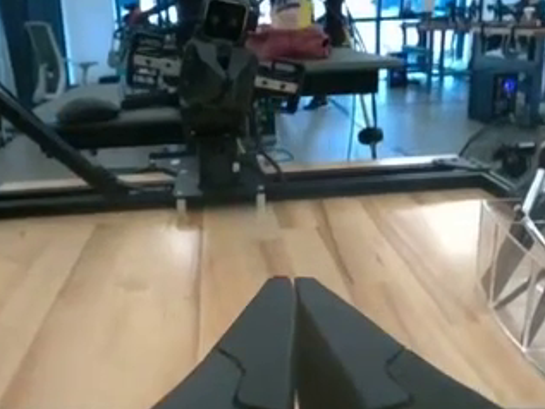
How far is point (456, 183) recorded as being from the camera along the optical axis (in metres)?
0.79

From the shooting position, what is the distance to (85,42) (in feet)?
15.34

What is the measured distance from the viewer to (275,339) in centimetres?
7.7

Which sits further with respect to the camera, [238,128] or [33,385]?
[238,128]

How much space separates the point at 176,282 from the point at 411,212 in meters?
0.32

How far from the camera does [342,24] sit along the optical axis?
1.34 meters

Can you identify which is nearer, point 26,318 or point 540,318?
point 540,318

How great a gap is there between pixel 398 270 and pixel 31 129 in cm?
49.8

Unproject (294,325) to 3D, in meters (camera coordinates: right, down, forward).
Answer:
(0.003, 0.018, 0.084)

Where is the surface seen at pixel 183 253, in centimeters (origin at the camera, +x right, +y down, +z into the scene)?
(-9.9, 5.4, 61.0)

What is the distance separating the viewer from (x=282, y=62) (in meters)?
0.60

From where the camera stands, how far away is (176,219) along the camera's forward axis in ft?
2.33

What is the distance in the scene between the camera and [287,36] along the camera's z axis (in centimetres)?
114.8

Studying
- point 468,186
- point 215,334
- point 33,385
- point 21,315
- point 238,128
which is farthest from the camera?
point 468,186

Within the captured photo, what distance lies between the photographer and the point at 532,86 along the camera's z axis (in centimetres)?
414.6

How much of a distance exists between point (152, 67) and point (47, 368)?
30.6 cm

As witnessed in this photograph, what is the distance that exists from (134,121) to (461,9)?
4458 mm

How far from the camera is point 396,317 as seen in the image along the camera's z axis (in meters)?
0.48

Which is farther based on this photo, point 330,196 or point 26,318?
point 330,196

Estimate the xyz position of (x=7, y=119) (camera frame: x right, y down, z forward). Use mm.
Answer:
(-347, -111, 709)

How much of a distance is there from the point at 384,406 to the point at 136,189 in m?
0.73

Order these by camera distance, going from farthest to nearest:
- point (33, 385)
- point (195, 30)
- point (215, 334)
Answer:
point (195, 30), point (215, 334), point (33, 385)

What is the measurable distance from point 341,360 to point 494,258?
17.44 inches
